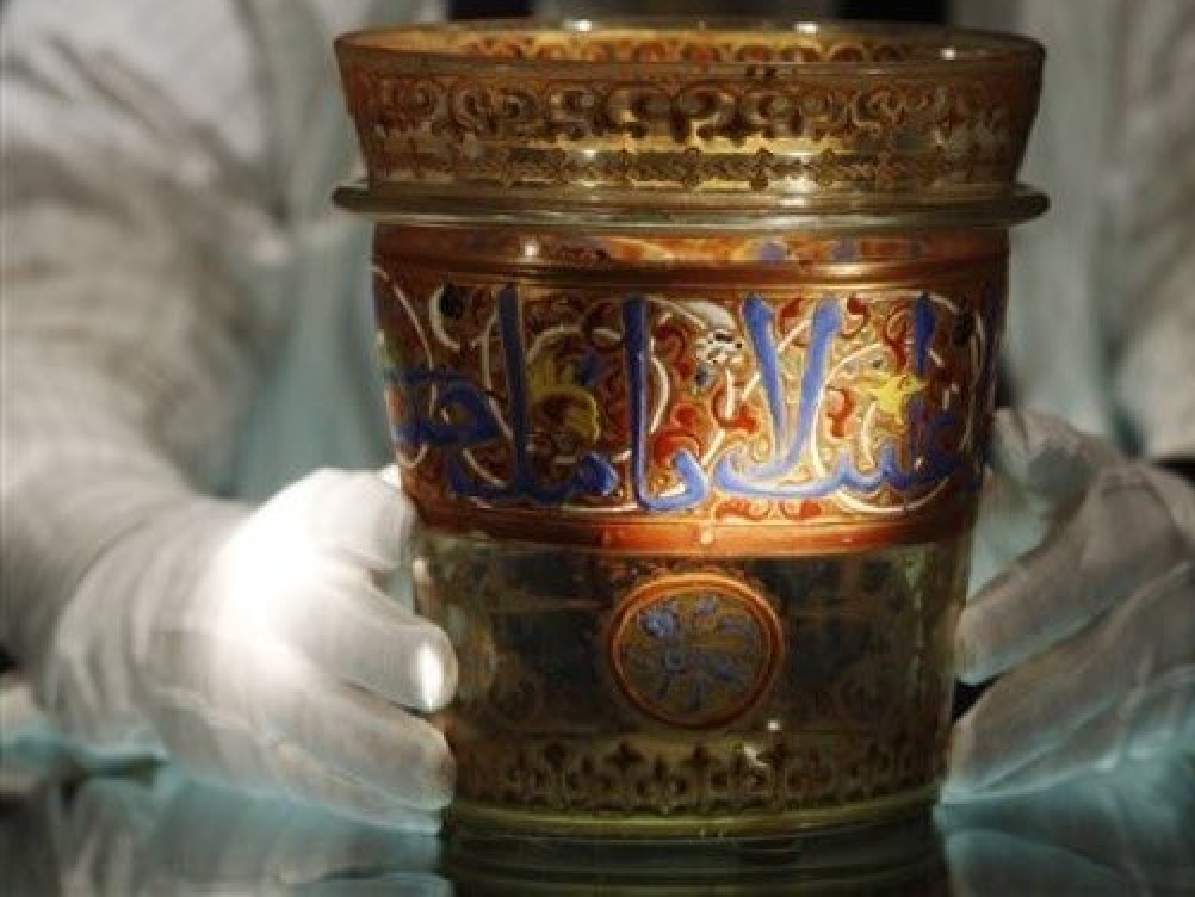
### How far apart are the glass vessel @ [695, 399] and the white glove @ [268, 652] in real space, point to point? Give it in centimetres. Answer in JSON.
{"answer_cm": 15.6}

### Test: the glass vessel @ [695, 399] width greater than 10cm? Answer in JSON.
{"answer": true}

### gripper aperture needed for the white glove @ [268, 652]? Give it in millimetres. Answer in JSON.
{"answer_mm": 101}

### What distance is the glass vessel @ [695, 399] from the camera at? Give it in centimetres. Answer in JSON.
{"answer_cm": 138.1}

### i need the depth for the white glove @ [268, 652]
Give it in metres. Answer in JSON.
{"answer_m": 1.467}

